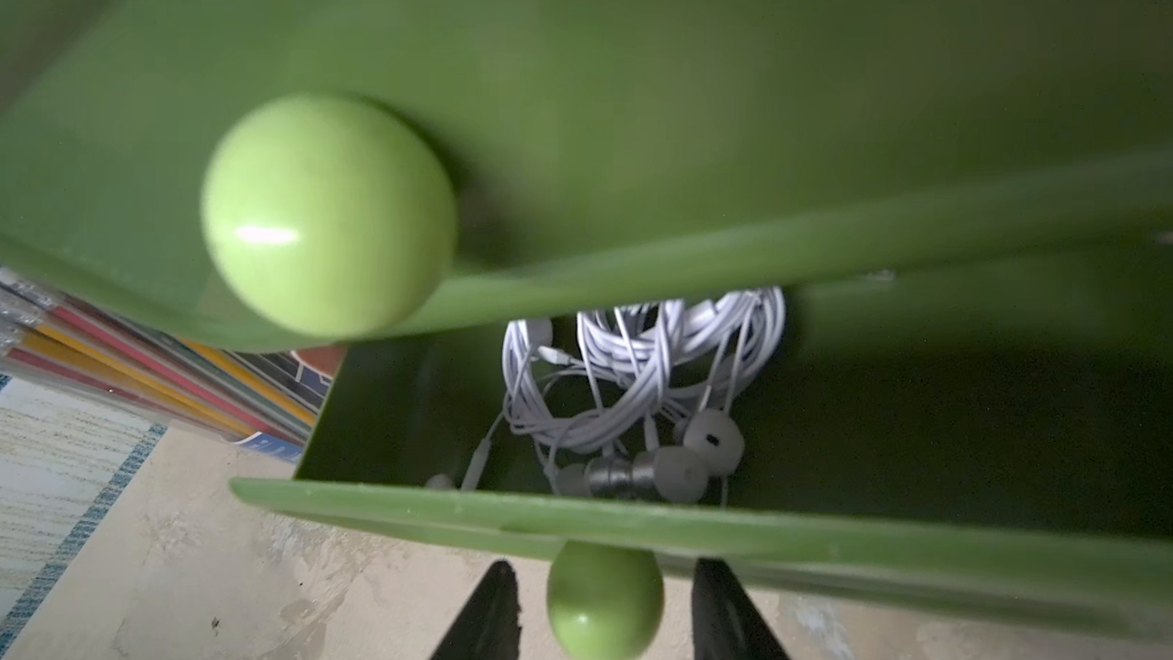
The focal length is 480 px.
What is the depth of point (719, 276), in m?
0.066
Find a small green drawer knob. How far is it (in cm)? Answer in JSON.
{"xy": [329, 201], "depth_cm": 4.5}
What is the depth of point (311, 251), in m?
0.046
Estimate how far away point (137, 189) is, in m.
0.065
